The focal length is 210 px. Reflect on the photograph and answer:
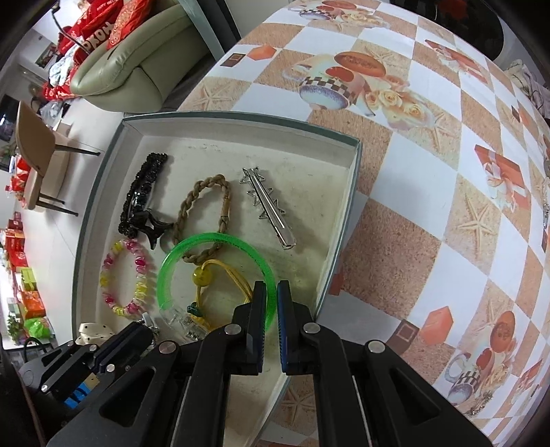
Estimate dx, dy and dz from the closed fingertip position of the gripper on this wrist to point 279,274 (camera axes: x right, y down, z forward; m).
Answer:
(0.006, -0.011, 0.006)

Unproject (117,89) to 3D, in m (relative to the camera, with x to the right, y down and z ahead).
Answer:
(-0.647, -0.619, 0.560)

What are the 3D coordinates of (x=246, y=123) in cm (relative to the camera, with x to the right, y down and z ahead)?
(-1.5, -7.4, 12.6)

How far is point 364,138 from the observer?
13.7cm

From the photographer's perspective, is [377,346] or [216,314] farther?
[216,314]

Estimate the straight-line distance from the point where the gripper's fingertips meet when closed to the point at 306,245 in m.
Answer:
0.038

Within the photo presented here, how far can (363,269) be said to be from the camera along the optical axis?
5.04 inches

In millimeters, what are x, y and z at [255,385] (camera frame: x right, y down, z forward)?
(-10, 112, 129)

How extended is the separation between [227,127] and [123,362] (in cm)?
18.4

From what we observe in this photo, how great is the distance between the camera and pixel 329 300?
130 millimetres

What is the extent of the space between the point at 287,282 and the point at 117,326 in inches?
7.04

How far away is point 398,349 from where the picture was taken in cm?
11.5

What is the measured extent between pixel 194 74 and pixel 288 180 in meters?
1.236

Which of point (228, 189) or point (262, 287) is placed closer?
point (262, 287)

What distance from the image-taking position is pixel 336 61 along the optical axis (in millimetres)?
148

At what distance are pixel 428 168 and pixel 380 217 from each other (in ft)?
0.204

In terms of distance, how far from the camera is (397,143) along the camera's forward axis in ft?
0.428

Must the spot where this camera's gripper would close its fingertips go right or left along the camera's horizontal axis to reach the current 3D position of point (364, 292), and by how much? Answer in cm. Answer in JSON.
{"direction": "right", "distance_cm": 6.2}

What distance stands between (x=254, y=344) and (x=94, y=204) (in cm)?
19.1

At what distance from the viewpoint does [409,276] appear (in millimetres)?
120

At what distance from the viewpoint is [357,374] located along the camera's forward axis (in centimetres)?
6.3

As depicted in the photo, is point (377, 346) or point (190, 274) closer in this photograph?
point (377, 346)

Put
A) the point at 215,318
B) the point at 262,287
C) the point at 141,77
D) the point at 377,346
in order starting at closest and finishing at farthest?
the point at 377,346 < the point at 262,287 < the point at 215,318 < the point at 141,77

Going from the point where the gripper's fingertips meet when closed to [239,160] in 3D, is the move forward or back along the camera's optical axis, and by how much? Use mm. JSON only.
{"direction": "forward", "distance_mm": 21}

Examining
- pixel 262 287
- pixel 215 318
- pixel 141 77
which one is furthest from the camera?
pixel 141 77

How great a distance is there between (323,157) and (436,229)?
99 millimetres

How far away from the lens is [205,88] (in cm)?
17.3
